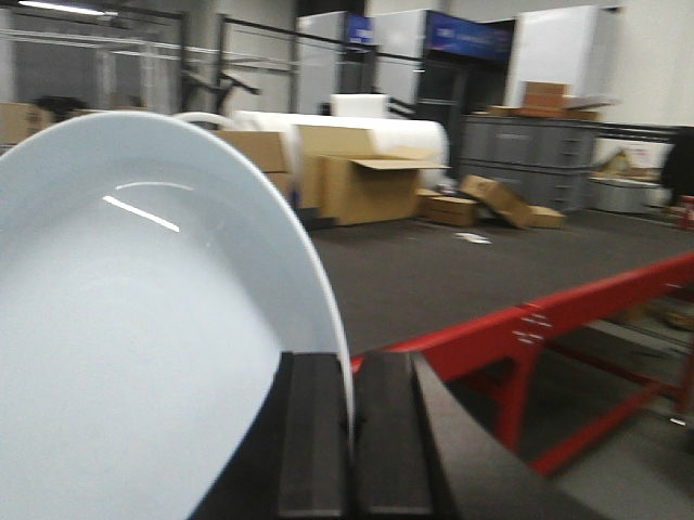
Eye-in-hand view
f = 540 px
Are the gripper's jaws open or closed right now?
Closed, or nearly so, on the white object
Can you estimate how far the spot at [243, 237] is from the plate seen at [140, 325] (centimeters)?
4.6 cm.
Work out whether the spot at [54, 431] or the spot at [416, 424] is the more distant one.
The spot at [54, 431].
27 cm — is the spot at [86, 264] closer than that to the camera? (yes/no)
Yes.
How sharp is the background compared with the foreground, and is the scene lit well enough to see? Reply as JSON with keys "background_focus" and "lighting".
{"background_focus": "slightly blurry", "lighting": "bright enough to see clearly"}
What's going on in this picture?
A gripper is holding a smooth, white, rounded object that looks like a plate or bowl up close to the camera, in a warehouse-like room with cardboard boxes on a wide dark surface with a red frame.
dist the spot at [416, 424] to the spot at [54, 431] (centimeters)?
13.4 cm.
